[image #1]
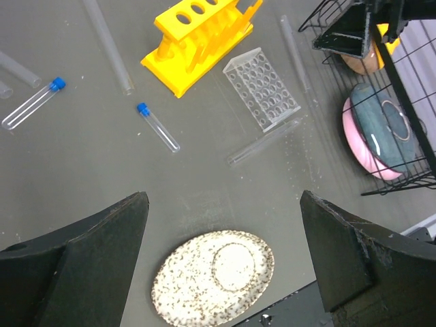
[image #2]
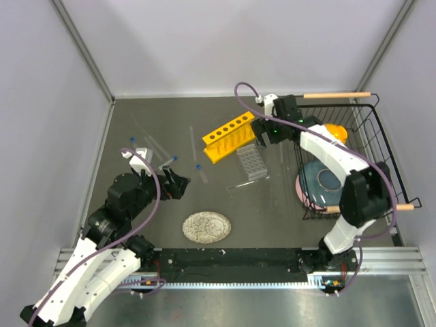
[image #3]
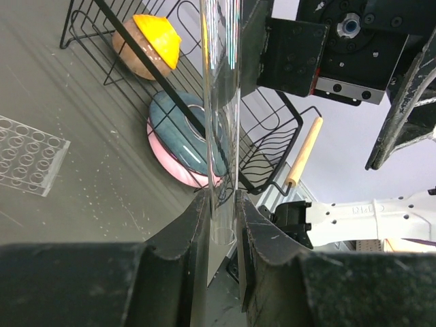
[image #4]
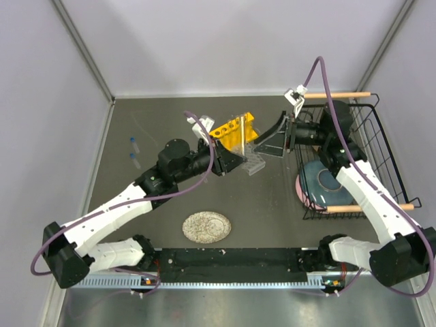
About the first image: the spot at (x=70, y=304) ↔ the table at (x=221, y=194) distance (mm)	328
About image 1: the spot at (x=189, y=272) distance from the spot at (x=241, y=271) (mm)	79
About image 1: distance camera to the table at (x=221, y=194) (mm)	401
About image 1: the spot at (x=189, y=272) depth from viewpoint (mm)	344
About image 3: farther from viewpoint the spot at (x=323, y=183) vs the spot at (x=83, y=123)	spot at (x=323, y=183)
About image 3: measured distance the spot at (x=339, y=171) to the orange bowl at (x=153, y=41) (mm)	561
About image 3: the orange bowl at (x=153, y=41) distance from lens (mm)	497
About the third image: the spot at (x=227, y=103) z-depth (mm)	103
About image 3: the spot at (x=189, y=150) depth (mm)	478
